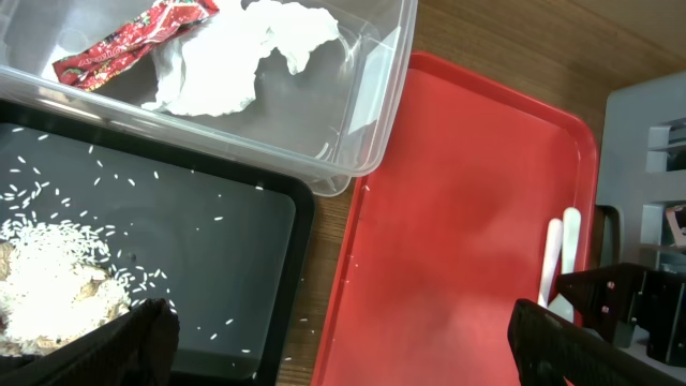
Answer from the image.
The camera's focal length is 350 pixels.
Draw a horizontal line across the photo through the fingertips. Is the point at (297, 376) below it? Yes.
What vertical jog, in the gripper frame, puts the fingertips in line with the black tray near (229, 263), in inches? It's 4.5 inches down in the gripper's frame.
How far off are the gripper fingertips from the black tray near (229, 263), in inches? 9.1 inches.
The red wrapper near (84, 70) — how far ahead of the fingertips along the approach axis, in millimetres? About 208 millimetres.
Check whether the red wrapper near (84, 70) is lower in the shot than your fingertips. No.
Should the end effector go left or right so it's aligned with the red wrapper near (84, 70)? Pretty sure it's left.
